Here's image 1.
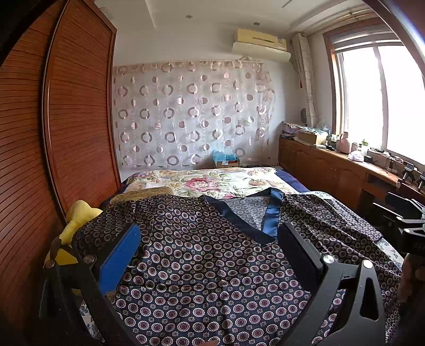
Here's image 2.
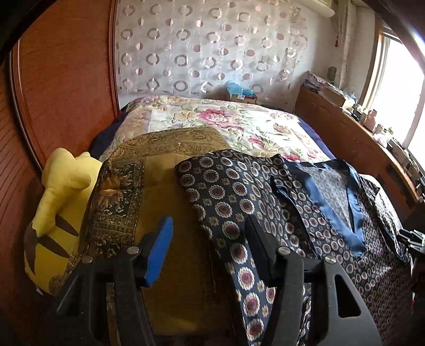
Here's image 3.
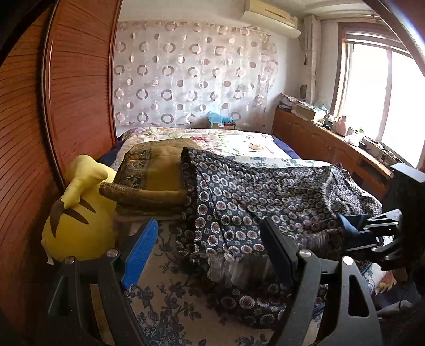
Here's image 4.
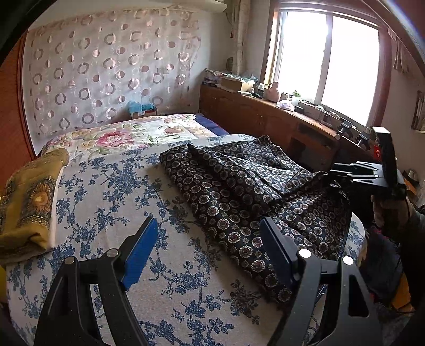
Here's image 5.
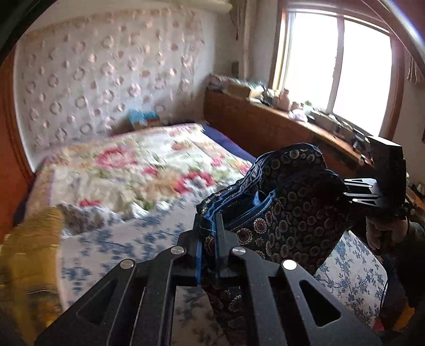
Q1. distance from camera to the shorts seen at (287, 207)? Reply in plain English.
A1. The photo places the shorts seen at (287, 207) at a depth of 157 millimetres.

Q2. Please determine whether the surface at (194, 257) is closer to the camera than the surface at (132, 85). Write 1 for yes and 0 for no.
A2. 1

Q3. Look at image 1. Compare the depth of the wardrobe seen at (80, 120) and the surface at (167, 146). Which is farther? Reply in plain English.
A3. Of the wardrobe seen at (80, 120) and the surface at (167, 146), the one with the larger depth is the surface at (167, 146).

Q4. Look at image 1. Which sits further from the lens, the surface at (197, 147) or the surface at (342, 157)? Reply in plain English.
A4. Checking the surface at (342, 157) against the surface at (197, 147), the farther from the camera turns out to be the surface at (197, 147).

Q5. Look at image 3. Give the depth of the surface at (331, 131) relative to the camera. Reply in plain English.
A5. The range from the camera to the surface at (331, 131) is 1461 millimetres.

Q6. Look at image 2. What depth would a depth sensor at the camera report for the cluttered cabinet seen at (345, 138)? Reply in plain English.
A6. Seen from the camera, the cluttered cabinet seen at (345, 138) lies at a depth of 1171 millimetres.

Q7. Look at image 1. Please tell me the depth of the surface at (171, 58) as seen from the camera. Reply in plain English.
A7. By my estimate, the surface at (171, 58) is 1665 millimetres from the camera.

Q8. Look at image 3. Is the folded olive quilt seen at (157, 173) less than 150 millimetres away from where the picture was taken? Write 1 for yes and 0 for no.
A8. 0

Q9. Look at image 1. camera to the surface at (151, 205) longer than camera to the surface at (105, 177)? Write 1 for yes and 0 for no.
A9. 0

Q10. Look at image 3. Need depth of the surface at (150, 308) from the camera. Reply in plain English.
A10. In camera coordinates, the surface at (150, 308) has a depth of 133 millimetres.

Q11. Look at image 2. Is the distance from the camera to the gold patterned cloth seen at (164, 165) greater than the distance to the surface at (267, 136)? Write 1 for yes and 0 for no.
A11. 0

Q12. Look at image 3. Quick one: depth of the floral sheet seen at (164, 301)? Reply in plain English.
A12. The distance from the camera to the floral sheet seen at (164, 301) is 144 millimetres.

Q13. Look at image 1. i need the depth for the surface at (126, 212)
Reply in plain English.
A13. Relative to the camera, the surface at (126, 212) sits at a depth of 336 millimetres.

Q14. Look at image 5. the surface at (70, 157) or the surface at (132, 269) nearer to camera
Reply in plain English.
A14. In the depth comparison of the surface at (70, 157) and the surface at (132, 269), the closer one is the surface at (132, 269).

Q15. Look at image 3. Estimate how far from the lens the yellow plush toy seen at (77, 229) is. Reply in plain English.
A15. The depth of the yellow plush toy seen at (77, 229) is 288 millimetres.

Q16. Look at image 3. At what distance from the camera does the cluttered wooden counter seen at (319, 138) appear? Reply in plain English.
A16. The range from the camera to the cluttered wooden counter seen at (319, 138) is 1487 millimetres.

